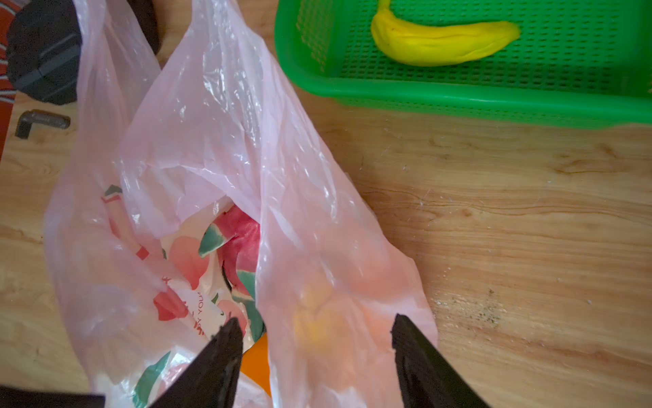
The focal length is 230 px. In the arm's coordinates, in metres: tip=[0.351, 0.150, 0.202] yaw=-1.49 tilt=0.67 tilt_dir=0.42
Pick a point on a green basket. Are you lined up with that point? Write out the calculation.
Green basket: at (458, 102)
Where the gripper would land if lowered vertically: (360, 272)
Offset right in the image ≈ 0.088 m
Offset up in the image ≈ 0.136 m
Image right, in the arm's axes = (cos(yaw), sin(yaw)) = (cos(-1.49), sin(-1.49)) = (0.081, -0.997)
Image up, in the arm's axes = (-sin(yaw), cos(yaw)) = (0.997, 0.081)
Move = offset right × image right + offset up × image up = 0.088 × (0.081, -0.997) + 0.136 × (0.997, 0.081) = (0.143, -0.077) m
Target = tip + move = (0.351, 0.150) + (0.143, -0.077) = (0.494, 0.073) m
Length of the move = √(0.143² + (-0.077)²) = 0.162 m
Lined up (within 0.02 m)? 0.162 ≥ 0.02, so no
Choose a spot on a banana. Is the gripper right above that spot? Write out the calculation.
Banana: at (444, 43)
Where the gripper would land if lowered vertically: (360, 272)
Offset right in the image ≈ 0.098 m
Offset up in the image ≈ 0.230 m
Image right, in the arm's axes = (cos(yaw), sin(yaw)) = (cos(-1.49), sin(-1.49)) = (0.081, -0.997)
Image up, in the arm's axes = (-sin(yaw), cos(yaw)) = (0.997, 0.081)
Move = offset right × image right + offset up × image up = 0.098 × (0.081, -0.997) + 0.230 × (0.997, 0.081) = (0.237, -0.079) m
Target = tip + move = (0.351, 0.150) + (0.237, -0.079) = (0.588, 0.071) m
Length of the move = √(0.237² + (-0.079)²) = 0.250 m
Lined up (within 0.02 m)? 0.250 ≥ 0.02, so no
